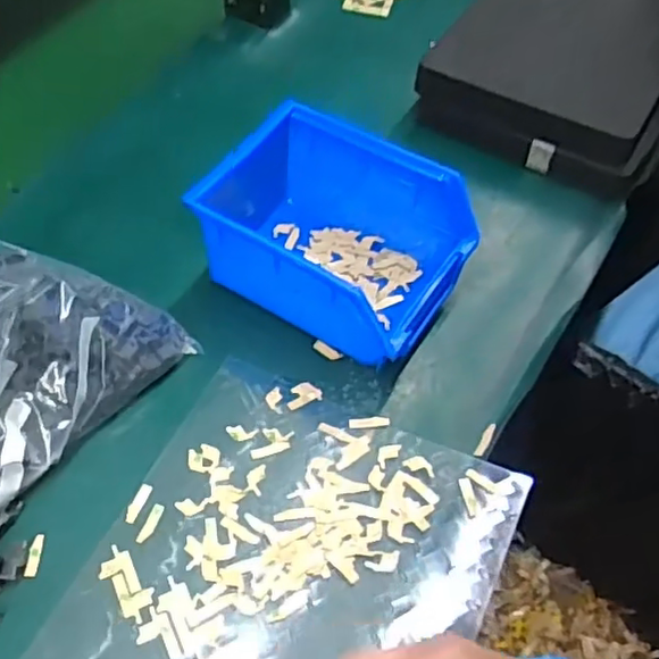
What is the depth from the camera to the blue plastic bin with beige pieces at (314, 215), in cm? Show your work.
Edges: (211, 170), (445, 303)
Physical size across the view ~ 16.0 cm
Size in the image = sqrt((445 - 211)**2 + (303 - 170)**2) = 269 px
Focal length ~ 700 px
Distance from the camera = focal length * physical size / size in the image = 700 * 16.0 / 269 = 41.6 cm
